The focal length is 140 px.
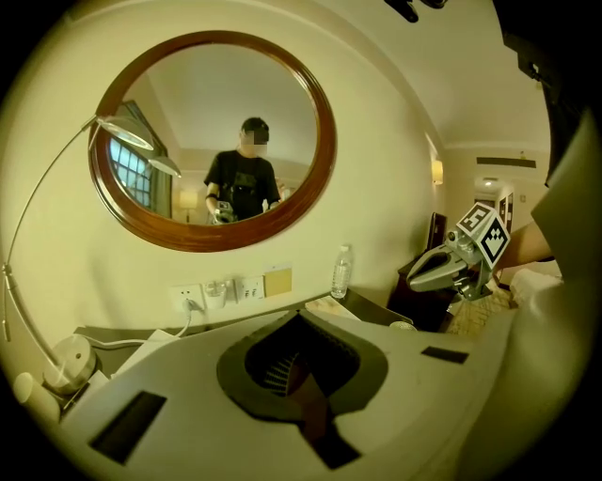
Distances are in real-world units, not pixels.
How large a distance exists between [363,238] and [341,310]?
38.6cm

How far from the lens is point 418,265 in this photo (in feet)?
0.74

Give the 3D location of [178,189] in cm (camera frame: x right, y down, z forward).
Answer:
(-30.0, -12.3, 28.8)

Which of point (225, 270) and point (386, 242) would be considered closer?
point (225, 270)

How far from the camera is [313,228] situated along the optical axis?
517 mm

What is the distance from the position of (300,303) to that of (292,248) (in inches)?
9.13

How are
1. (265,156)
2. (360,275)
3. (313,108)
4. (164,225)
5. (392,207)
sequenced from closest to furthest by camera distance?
(164,225)
(265,156)
(313,108)
(360,275)
(392,207)

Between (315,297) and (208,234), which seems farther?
(315,297)

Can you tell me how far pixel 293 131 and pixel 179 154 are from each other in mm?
347

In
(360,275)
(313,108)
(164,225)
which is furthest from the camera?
(360,275)

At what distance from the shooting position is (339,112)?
19.25 inches

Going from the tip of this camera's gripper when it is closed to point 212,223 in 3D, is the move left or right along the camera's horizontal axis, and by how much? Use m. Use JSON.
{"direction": "left", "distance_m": 0.229}

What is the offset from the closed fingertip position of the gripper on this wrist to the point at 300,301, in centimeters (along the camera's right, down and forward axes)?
(0.6, 20.1, 43.3)

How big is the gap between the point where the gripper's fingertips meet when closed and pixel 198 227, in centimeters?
33.7

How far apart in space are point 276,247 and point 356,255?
433mm

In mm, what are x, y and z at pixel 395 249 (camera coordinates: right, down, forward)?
(728, 85, 932)

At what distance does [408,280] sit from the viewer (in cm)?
20.9

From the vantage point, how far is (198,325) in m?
0.36

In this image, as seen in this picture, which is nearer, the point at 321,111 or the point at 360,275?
the point at 321,111

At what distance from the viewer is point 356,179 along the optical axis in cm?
59.5

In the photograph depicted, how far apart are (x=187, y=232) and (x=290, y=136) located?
414mm

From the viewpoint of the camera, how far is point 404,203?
91.9 centimetres

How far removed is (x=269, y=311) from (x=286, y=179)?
1.500ft

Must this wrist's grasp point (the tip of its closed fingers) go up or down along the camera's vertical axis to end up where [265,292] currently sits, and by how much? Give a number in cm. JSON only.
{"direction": "down", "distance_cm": 13.3}

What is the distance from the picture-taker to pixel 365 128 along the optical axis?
0.58 metres

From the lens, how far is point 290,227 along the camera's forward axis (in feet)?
1.54

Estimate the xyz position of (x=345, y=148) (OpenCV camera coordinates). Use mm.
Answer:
(208, -384, 536)
